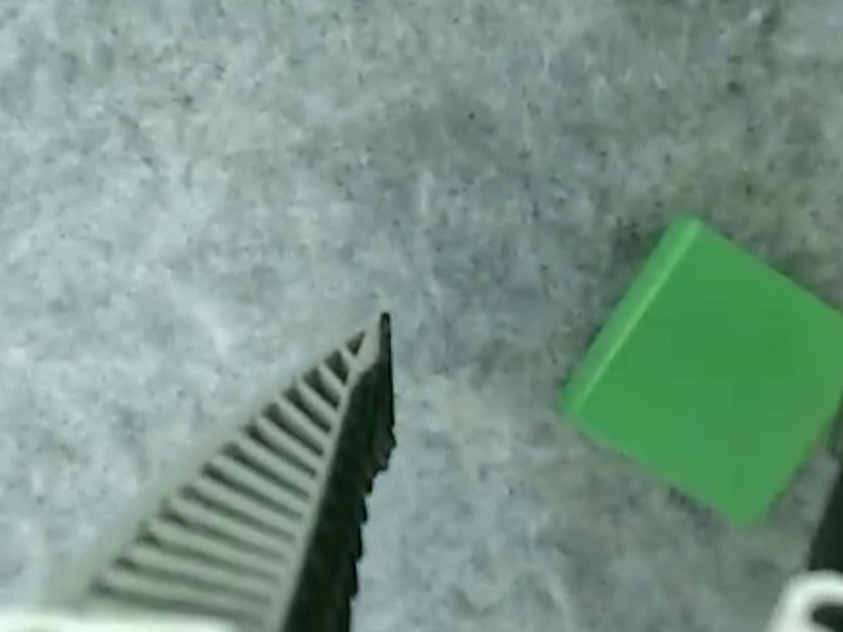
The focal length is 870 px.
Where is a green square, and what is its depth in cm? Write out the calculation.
Position in the image: (713, 374)
Endpoints: (615, 309), (814, 437)
Size in the image = √((814 - 615)² + (437 - 309)²) = 237 px
Real size ≈ 3.3 cm
Depth = focal length · real size / size in the image = 870 · 3.3 / 237 = 12.1 cm
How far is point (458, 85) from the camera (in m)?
0.12
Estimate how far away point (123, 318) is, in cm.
12.2
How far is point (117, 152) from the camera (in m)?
0.12
